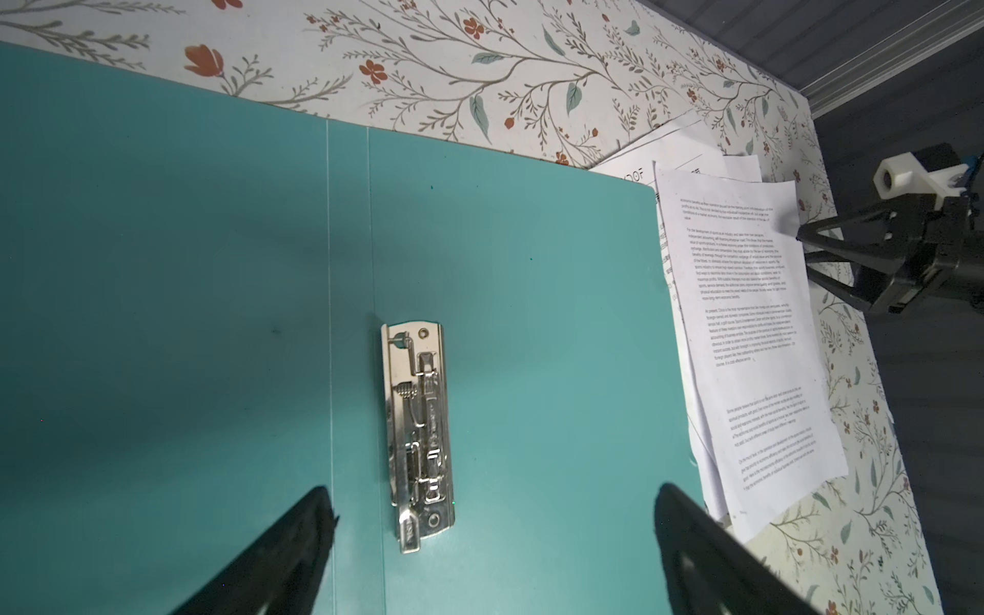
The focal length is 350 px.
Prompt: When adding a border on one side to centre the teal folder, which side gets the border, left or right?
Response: left

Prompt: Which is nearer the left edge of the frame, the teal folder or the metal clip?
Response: the teal folder

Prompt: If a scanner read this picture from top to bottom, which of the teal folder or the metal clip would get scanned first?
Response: the teal folder

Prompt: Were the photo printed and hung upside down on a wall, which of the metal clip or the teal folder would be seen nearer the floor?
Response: the teal folder

